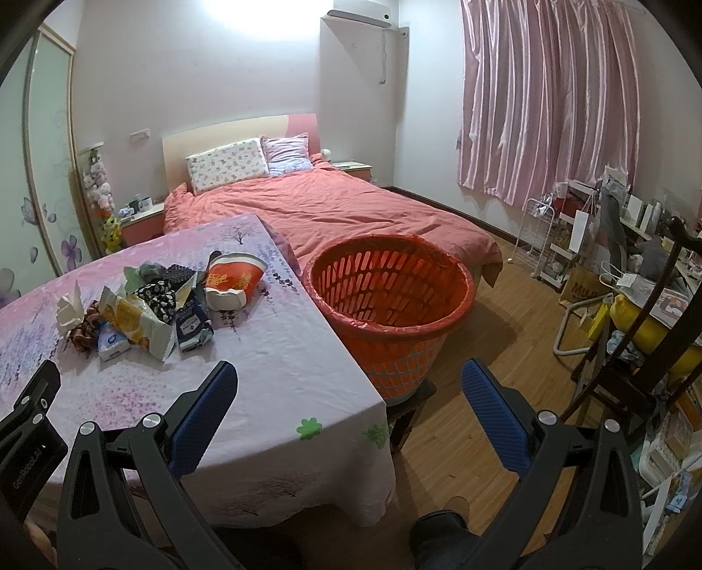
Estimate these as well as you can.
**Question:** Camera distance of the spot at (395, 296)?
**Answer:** approximately 56 centimeters

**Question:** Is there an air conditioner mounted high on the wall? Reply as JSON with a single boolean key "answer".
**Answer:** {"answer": true}

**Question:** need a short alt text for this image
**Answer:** Gripper view of a cluttered table in a bedroom

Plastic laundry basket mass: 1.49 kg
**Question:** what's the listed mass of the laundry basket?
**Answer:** The laundry basket's listed mass is 1.49 kg.

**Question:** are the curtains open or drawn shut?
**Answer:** drawn shut

